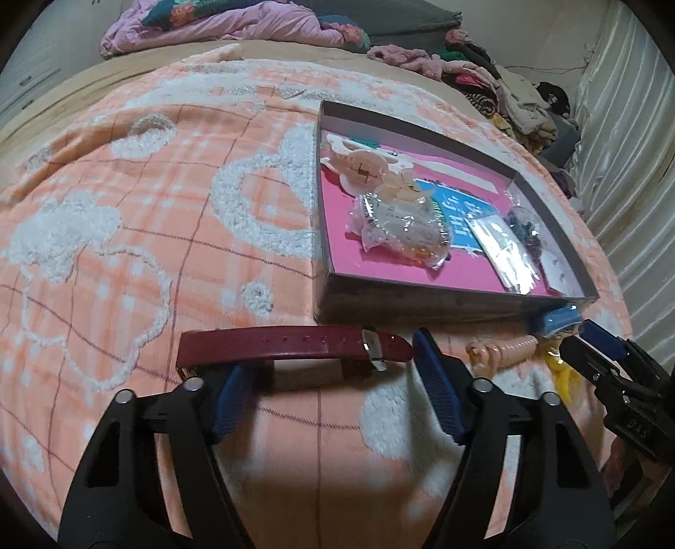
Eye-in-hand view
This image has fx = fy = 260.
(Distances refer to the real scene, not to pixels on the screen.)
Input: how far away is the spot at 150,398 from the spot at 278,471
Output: ~6.3 centimetres
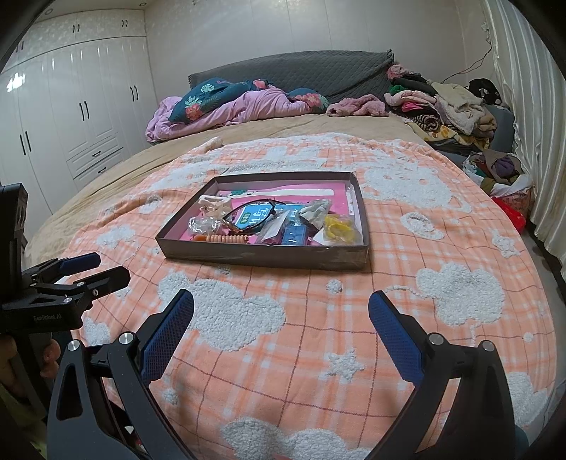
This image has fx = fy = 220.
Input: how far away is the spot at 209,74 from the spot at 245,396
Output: ~264.6 centimetres
